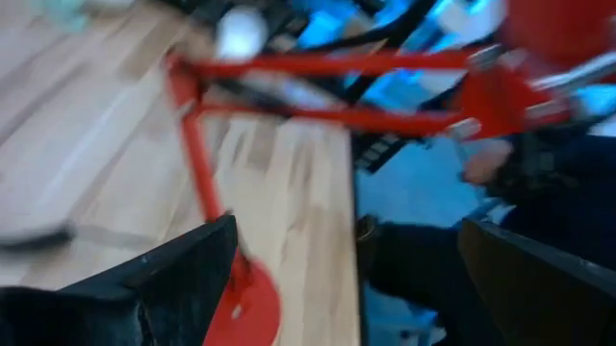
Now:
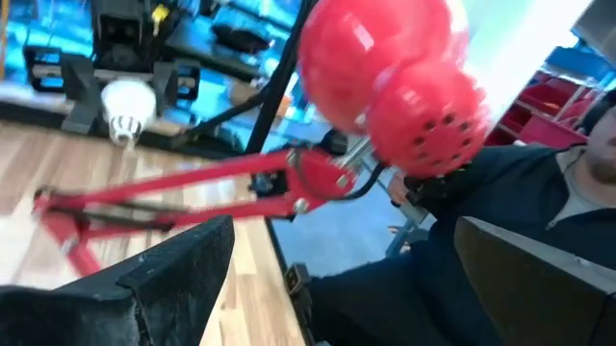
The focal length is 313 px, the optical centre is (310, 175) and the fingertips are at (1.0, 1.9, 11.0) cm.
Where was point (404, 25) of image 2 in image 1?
out of view
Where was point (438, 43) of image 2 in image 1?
out of view
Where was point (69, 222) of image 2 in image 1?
[191, 85]
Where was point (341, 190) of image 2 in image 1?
[532, 120]
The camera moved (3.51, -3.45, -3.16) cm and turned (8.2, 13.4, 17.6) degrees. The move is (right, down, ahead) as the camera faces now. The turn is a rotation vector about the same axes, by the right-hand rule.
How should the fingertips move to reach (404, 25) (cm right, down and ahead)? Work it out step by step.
In image 1: out of view, so can't triangulate
Depth by eye ≈ 14.5 cm
Right of the camera = (x - centre x) * depth / focal length = (404 - 310) * 14.5 / 313 = 4.4 cm
Down from the camera = (y - centre y) * depth / focal length = (25 - 175) * 14.5 / 313 = -6.9 cm
Offset = (right, down, depth) - fingertips = (4.4, -6.9, 14.5) - (1.0, 1.9, 11.0) = (3.4, -8.8, 3.5) cm
Would closing now pinch that exact spot? no
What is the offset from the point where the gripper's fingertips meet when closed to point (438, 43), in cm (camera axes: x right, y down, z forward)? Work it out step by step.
In image 1: out of view, so can't triangulate
Depth by eye ≈ 14.2 cm
Right of the camera = (x - centre x) * depth / focal length = (438 - 310) * 14.2 / 313 = 5.8 cm
Down from the camera = (y - centre y) * depth / focal length = (43 - 175) * 14.2 / 313 = -6.0 cm
Offset = (right, down, depth) - fingertips = (5.8, -6.0, 14.2) - (1.0, 1.9, 11.0) = (4.8, -7.9, 3.2) cm
Would closing now pinch that exact spot? no
